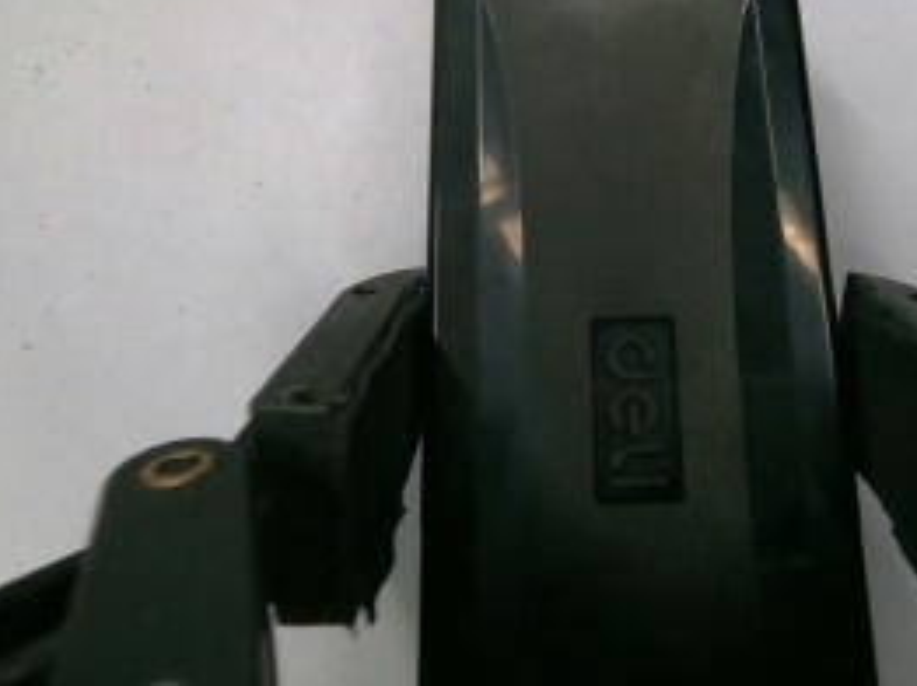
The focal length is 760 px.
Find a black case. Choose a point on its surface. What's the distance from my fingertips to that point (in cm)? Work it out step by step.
Where the fingertips would meet: pixel (614, 324), depth ≈ 11.2 cm
Black case: pixel (642, 533), depth ≈ 7.5 cm
Ahead = object depth − fingertip depth = 7.5 − 11.2 = -3.7 cm
Right of the fingertips ≈ 0.0 cm
Down from the fingertips ≈ 1.8 cm
Straight-line distance = √(ahead² + right² + down²) = √((-3.7)² + 0.0² + 1.8²) = 4.1 cm
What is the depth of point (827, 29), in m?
0.13
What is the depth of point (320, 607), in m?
0.07
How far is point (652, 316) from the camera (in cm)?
8.0
